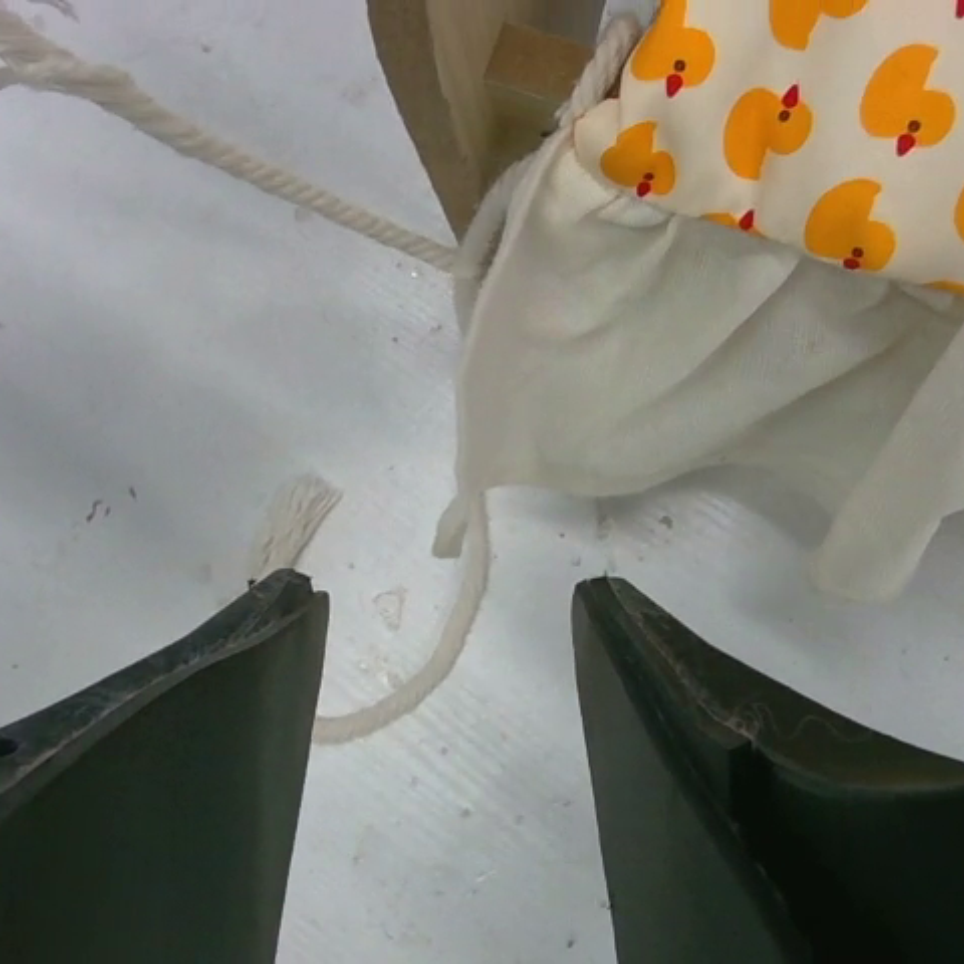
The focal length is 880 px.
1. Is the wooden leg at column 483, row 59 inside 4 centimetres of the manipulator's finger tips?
no
